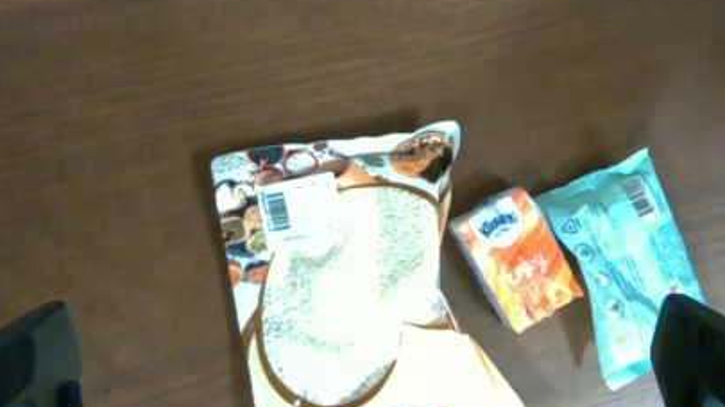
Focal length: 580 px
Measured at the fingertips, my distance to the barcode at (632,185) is 31.4 centimeters.
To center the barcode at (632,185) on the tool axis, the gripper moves 16.5 centimeters right and 12.1 centimeters down.
